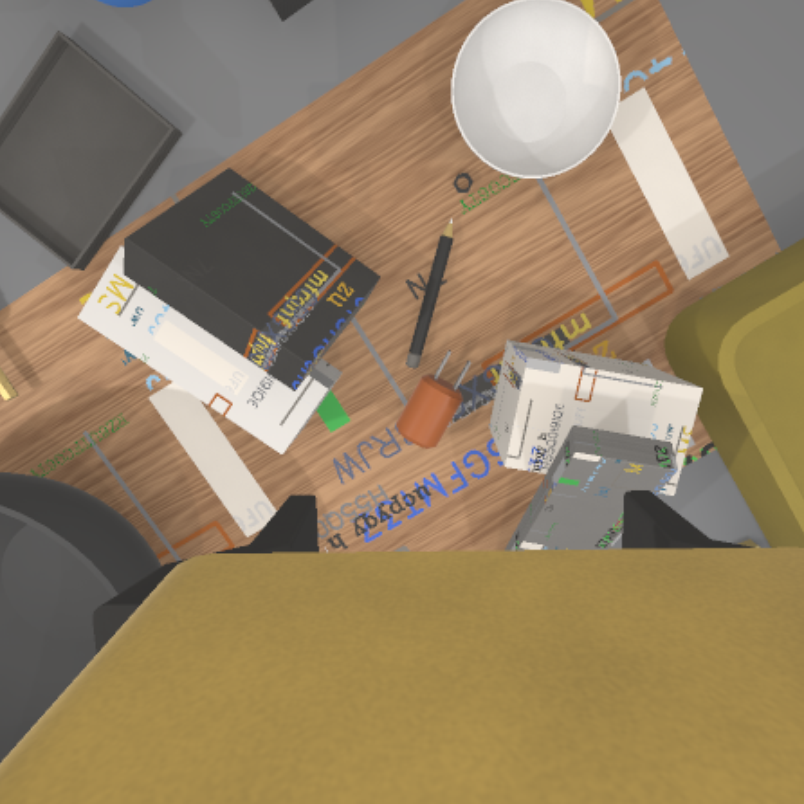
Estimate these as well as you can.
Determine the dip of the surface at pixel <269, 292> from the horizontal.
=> 49 degrees
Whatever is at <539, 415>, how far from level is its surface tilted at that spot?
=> 0 degrees
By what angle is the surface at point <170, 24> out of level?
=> 0 degrees
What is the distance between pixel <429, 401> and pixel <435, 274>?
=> 3 inches
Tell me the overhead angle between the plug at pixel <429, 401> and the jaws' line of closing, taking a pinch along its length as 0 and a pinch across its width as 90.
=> 61 degrees
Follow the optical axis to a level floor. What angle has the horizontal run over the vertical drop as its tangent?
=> 14 degrees
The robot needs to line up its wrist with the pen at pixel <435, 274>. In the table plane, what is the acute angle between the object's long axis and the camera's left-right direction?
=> 75 degrees
